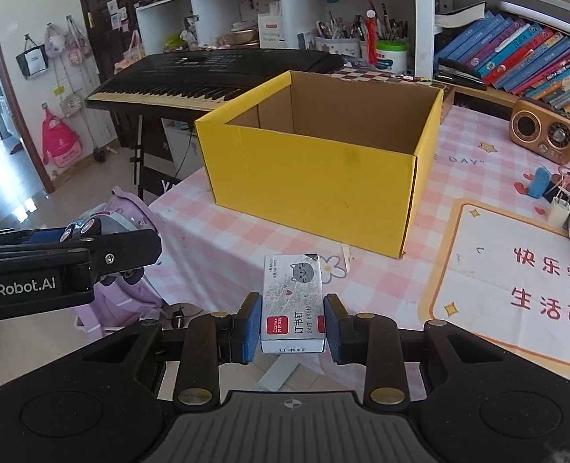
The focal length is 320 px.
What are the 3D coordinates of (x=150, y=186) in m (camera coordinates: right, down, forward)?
(-0.559, -0.185, 1.278)

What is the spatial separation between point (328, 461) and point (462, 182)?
0.438 metres

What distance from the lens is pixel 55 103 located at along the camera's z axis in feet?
5.889

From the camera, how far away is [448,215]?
0.352 metres

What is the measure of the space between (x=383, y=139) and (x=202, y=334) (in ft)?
1.440

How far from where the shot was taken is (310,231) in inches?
13.80

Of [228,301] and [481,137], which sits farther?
[481,137]

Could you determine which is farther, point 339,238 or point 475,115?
point 475,115

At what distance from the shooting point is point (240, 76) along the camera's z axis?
0.729 m

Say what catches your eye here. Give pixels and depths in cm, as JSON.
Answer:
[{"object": "small white staple box", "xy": [292, 300], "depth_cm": 13.9}, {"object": "wooden radio", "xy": [543, 135], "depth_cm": 41.6}]

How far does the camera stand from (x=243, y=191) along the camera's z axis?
365 mm

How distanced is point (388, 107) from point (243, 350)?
1.361ft

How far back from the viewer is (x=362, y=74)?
64.9 centimetres

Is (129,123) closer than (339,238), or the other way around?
(339,238)

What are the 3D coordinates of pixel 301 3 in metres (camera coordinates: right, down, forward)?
(0.045, -0.668, 0.794)

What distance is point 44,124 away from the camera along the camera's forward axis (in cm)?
177.9

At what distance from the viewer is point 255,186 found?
35.3cm

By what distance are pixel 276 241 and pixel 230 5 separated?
1.122 metres
